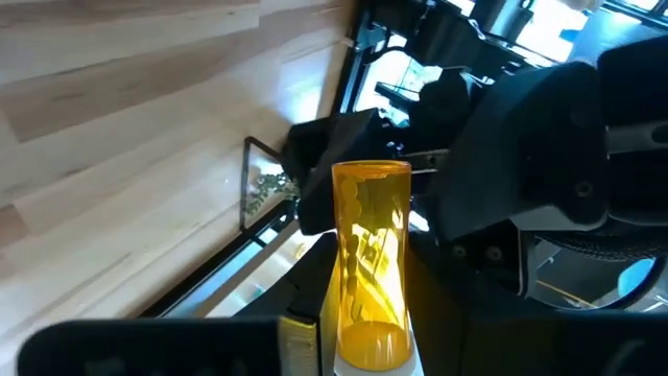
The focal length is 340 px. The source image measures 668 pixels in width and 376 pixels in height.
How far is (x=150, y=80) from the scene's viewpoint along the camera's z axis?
284 millimetres

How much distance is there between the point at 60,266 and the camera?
1.012 ft

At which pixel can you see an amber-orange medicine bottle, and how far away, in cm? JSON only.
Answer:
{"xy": [371, 251], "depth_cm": 9.8}

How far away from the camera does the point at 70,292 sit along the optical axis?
1.105 feet

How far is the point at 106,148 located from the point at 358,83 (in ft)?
1.455

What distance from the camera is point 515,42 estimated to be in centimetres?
45.6

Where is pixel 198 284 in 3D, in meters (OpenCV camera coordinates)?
(-0.218, 0.147, 0.516)

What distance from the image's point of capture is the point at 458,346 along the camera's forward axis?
0.213 ft

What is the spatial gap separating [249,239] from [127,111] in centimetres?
33.9

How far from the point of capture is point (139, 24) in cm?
25.0

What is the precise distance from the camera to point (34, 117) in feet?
0.739

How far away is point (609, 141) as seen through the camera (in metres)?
0.121

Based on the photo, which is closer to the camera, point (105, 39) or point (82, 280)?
point (105, 39)

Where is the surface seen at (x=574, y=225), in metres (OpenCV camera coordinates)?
(0.086, 0.014, 0.124)

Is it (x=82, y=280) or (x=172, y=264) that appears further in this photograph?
(x=172, y=264)

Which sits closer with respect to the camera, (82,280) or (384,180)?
(384,180)

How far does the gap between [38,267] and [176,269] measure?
20.3 centimetres

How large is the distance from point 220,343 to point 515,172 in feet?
0.401
